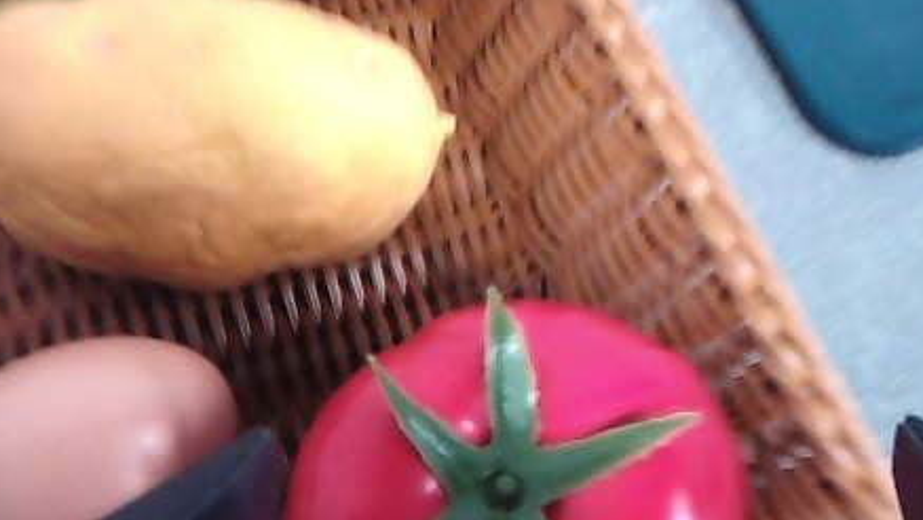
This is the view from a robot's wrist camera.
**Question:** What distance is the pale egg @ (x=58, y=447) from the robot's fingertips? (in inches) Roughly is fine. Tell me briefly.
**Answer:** roughly 4 in

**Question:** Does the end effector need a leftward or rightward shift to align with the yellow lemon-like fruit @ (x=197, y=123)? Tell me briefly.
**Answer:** It's left for the yellow lemon-like fruit @ (x=197, y=123).

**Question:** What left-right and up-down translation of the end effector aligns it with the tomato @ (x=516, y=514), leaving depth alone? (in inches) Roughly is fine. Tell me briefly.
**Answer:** Approximately 0 in left and 1 in down.

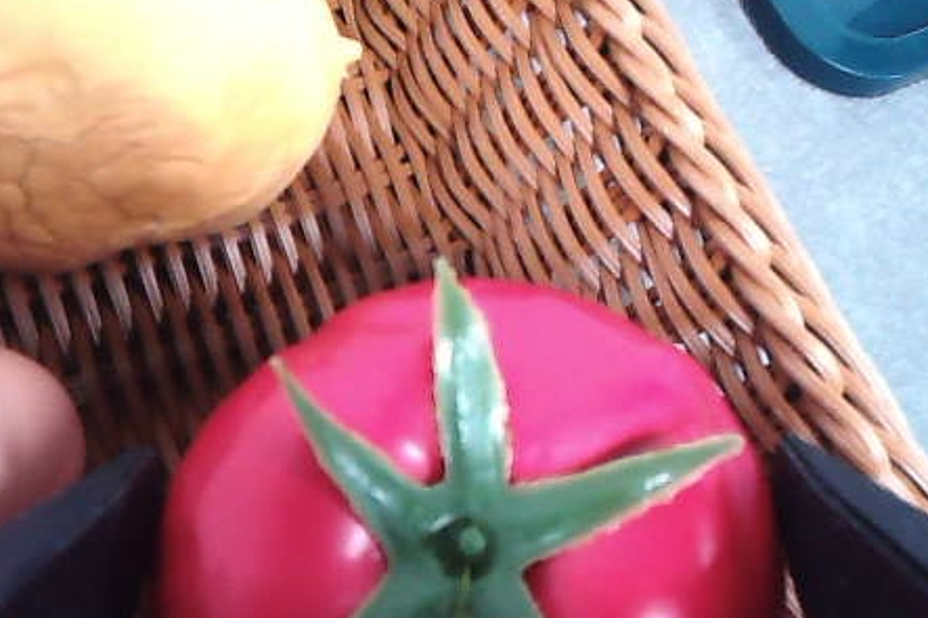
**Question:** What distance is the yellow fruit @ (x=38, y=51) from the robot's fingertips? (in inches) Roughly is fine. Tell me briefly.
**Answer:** roughly 3 in

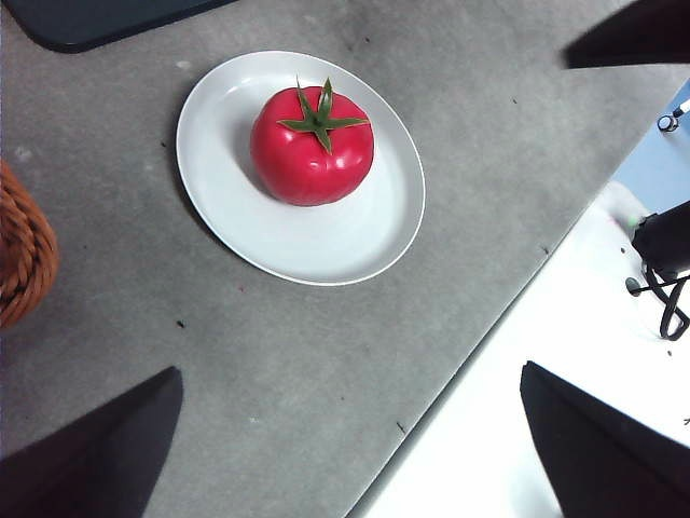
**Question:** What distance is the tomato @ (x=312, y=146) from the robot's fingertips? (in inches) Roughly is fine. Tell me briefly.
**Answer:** roughly 8 in

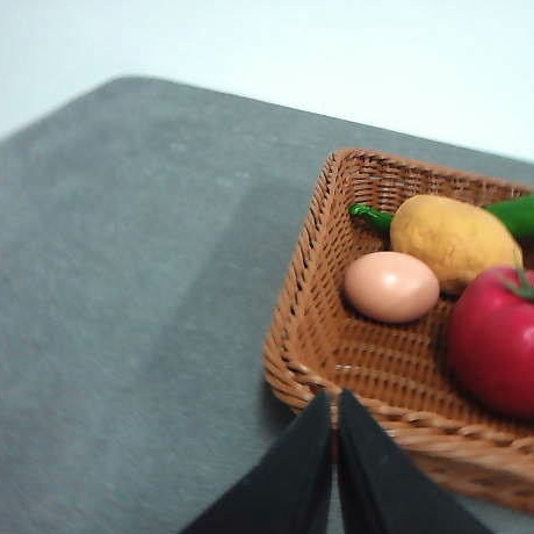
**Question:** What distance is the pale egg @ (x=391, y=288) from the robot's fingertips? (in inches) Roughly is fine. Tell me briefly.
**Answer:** roughly 7 in

